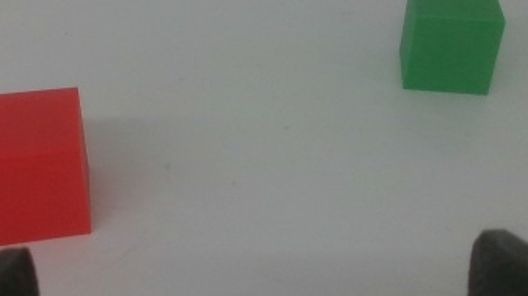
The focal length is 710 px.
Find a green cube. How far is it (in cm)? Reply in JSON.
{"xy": [452, 32], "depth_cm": 41.6}
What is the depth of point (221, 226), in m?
0.34
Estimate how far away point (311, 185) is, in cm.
36.7
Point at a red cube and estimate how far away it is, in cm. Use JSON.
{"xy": [21, 148], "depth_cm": 30.7}
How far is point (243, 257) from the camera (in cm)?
32.4
